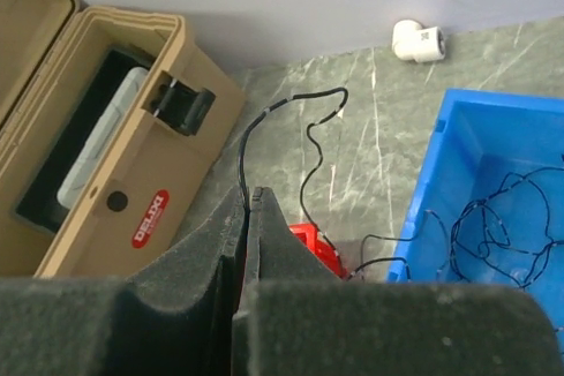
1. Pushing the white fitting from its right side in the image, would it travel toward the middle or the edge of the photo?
The middle
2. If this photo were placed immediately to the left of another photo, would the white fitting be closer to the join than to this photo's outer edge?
Yes
